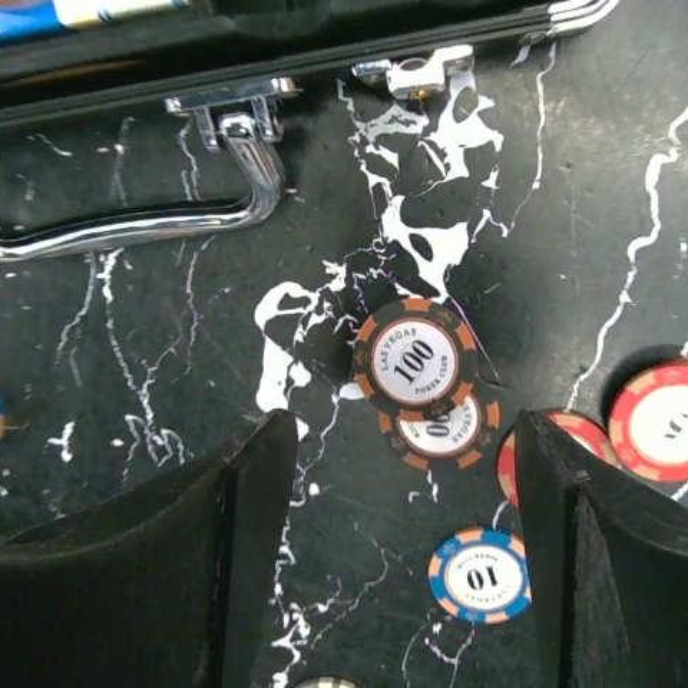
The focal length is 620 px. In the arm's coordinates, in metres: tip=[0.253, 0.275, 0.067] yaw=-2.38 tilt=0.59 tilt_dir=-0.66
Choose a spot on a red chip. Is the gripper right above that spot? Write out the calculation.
Red chip: pixel (675, 419)
Going straight down, the gripper lands at: (422, 359)
Error right in the image ~ 0.079 m
Error up in the image ~ -0.017 m
Image right, in the arm's axes = (cos(yaw), sin(yaw)) = (cos(-2.38), sin(-2.38)) = (-0.724, -0.690)
Image up, in the arm's axes = (-sin(yaw), cos(yaw)) = (0.690, -0.724)
Move = error right * image right + error up * image up = 0.079 * (-0.724, -0.690) + (-0.017) * (0.690, -0.724) = (-0.069, -0.042) m
New position = tip + move = (0.253, 0.275) + (-0.069, -0.042) = (0.184, 0.233) m
Length of the move = sqrt((-0.069)**2 + (-0.042)**2) = 0.081 m
Lined up (within 0.02 m)? 0.081 >= 0.02, so no
